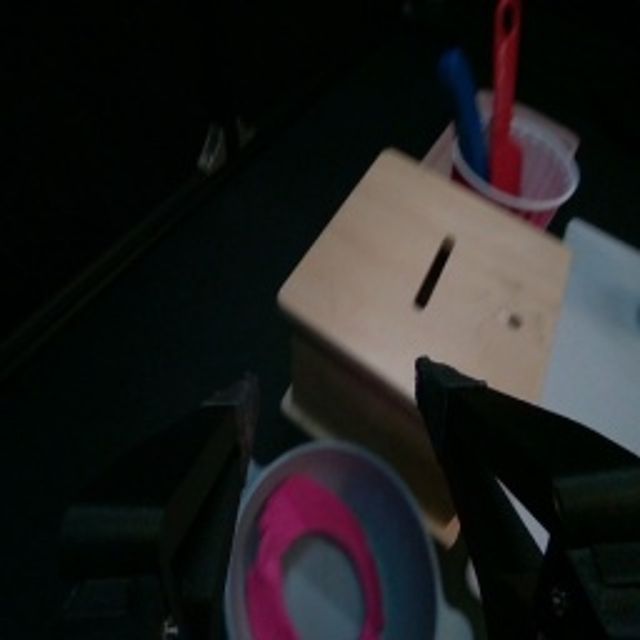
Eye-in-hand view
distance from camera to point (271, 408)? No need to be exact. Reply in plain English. Somewhere near 31 cm.
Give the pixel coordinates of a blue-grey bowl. (321, 596)
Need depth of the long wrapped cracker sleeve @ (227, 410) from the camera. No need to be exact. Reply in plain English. I can't answer that: there isn't a long wrapped cracker sleeve in the photo.
